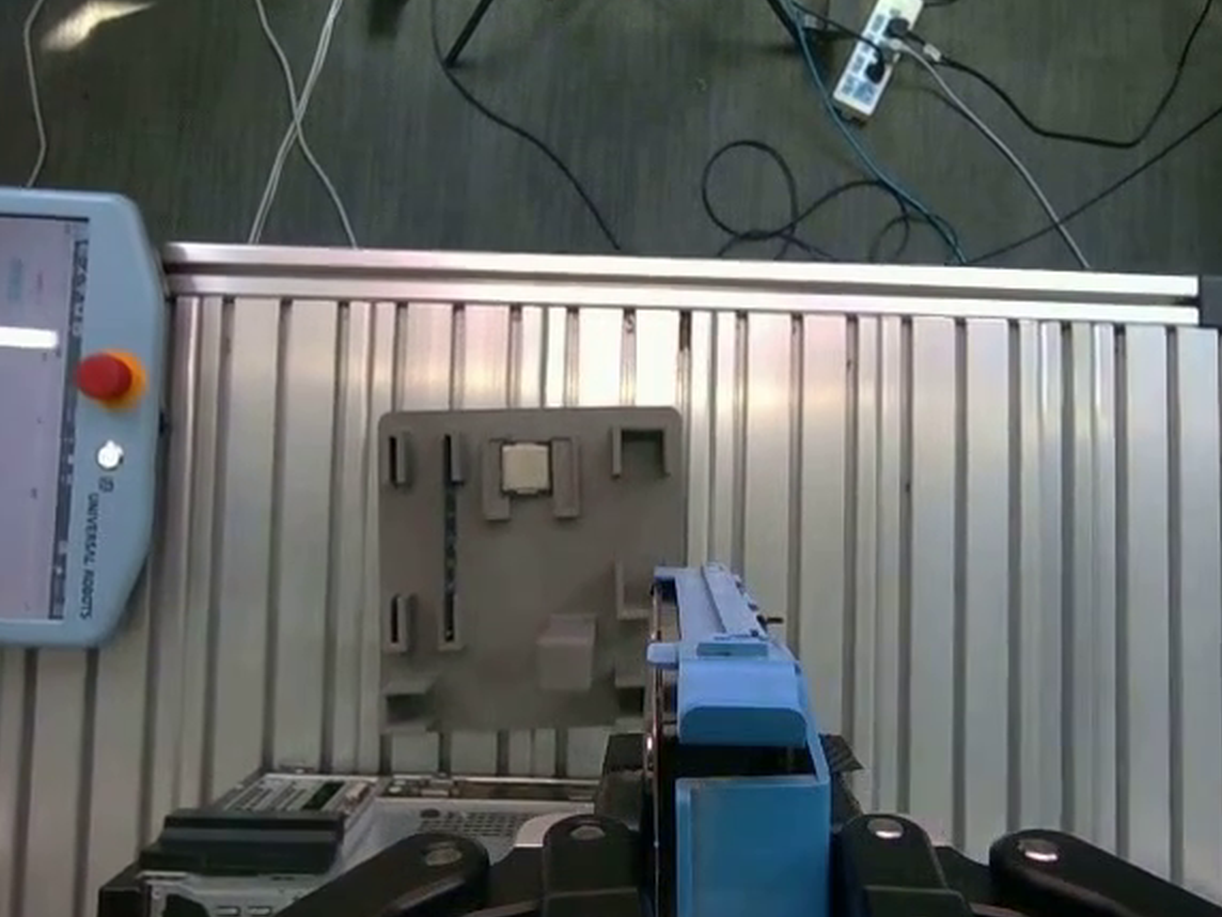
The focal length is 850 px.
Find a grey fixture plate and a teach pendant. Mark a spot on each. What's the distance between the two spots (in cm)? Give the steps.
Grey fixture plate: at (535, 565), depth ≈ 57.7 cm
Teach pendant: at (50, 439), depth ≈ 54.4 cm
Offset in the image plane ≈ 32.2 cm
Depth offset = 57.7 - 54.4 = 3.3 cm
Distance = √(offset in the image plane² + depth offset²) = √(32.2² + 3.3²) = 32.4 cm
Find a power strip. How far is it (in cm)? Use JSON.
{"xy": [879, 33], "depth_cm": 147.3}
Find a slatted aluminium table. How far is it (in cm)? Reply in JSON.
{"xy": [947, 526], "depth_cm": 60.5}
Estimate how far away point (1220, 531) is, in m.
0.613
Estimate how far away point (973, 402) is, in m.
0.611
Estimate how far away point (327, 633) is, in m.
0.578
